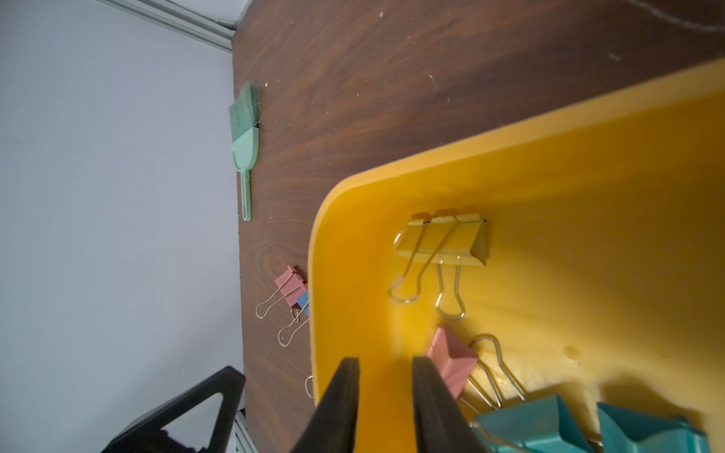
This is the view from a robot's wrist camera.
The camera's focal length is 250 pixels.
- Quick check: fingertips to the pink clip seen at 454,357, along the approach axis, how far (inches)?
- ~1.2 inches
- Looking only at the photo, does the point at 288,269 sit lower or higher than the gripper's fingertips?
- Higher
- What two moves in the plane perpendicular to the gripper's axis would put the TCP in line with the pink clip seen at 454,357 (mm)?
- 42 millimetres right, 31 millimetres down
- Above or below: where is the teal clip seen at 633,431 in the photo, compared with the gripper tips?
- Below
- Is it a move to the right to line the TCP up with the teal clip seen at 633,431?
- Yes
